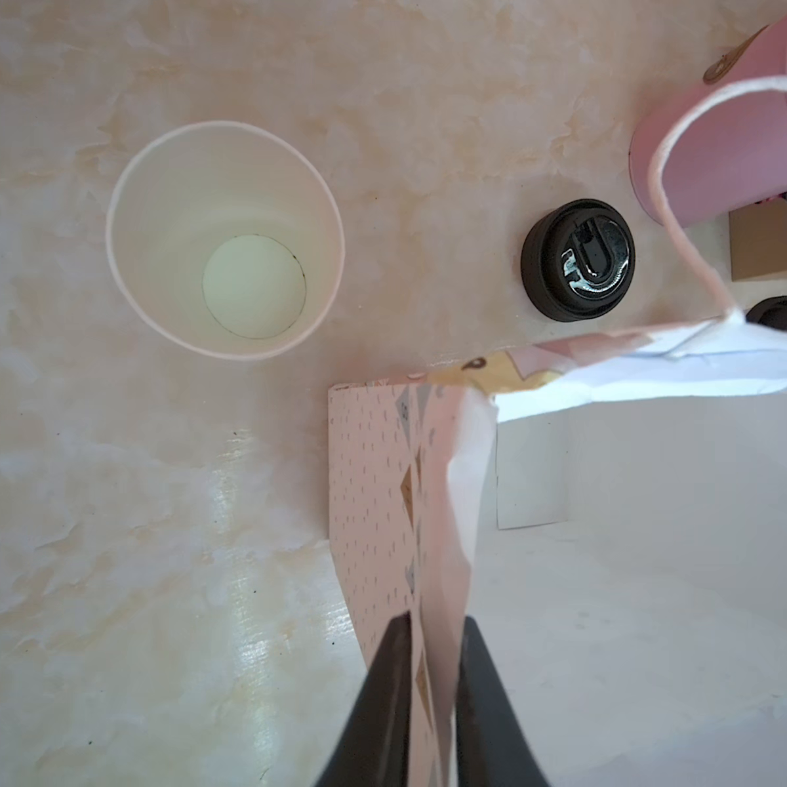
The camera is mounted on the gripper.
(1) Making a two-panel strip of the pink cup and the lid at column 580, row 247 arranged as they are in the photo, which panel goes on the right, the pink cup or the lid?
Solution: The pink cup
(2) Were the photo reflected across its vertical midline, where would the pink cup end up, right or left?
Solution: Left
